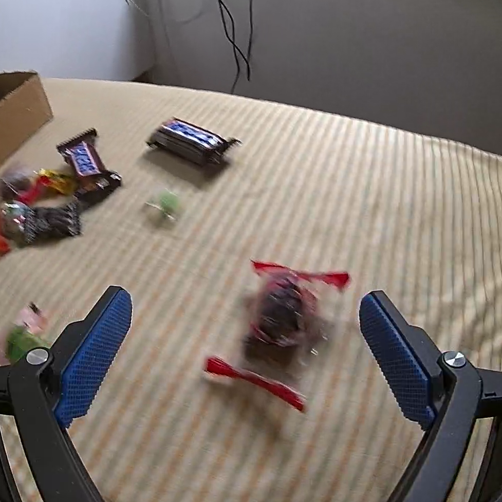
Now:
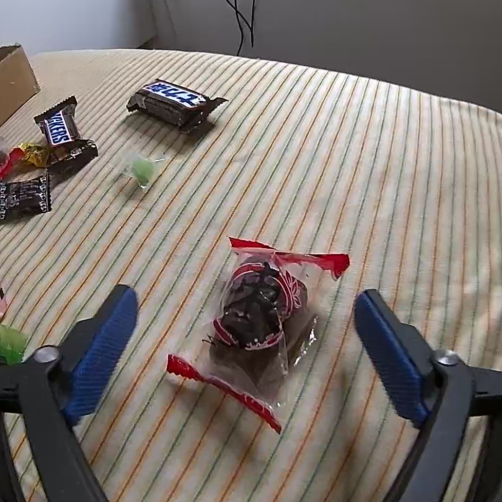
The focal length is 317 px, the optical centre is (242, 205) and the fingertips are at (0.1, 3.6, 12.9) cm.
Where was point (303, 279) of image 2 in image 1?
[314, 292]
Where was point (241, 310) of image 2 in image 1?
[270, 316]
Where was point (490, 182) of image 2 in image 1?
[465, 212]
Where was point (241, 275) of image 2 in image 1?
[269, 288]
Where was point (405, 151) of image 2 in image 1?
[392, 187]
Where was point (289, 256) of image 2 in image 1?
[302, 274]
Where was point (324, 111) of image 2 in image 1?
[323, 151]
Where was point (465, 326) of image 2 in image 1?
[443, 328]
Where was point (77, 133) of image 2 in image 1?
[103, 165]
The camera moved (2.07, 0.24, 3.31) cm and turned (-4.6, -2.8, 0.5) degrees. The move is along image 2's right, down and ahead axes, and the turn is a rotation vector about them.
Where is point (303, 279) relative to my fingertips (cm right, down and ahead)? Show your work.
Same point in image 1: (314, 292)
Lens distortion: small
Corrected for the turn = (314, 292) rotated by (4.6, 2.8, -0.5) degrees = (330, 265)
Shift in x = 330 - 303 = 27 px
Pixels from centre = 330 - 242 = 88 px
Depth = (focal length * move right - pixels from centre * move ahead) / shift = (317 * 2.07 - 88 * 3.31) / 27 = (656.19 - 291.28) / 27 = 364.91 / 27 = 13.5 cm
Right of the camera ~ 2.7 cm
Down from the camera ~ 3.3 cm
Offset = (right, down, depth) - fingertips = (2.7, 3.3, 13.5) - (0.1, 3.6, 12.9) = (2.6, -0.3, 0.6) cm
Between the fingers? maybe
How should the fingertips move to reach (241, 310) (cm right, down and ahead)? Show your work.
Same point in image 1: (270, 316)
Lens distortion: small
Corrected for the turn = (270, 316) rotated by (4.6, 2.8, -0.5) degrees = (286, 288)
Shift in x = 286 - 241 = 45 px
Pixels from centre = 286 - 242 = 44 px
Depth = (focal length * move right - pixels from centre * move ahead) / shift = (317 * 2.07 - 44 * 3.31) / 45 = (656.19 - 145.64) / 45 = 510.55 / 45 = 11.3 cm
Right of the camera ~ -0.1 cm
Down from the camera ~ 3.9 cm
Offset = (right, down, depth) - fingertips = (-0.1, 3.9, 11.3) - (0.1, 3.6, 12.9) = (-0.2, 0.3, -1.6) cm
Between the fingers? yes
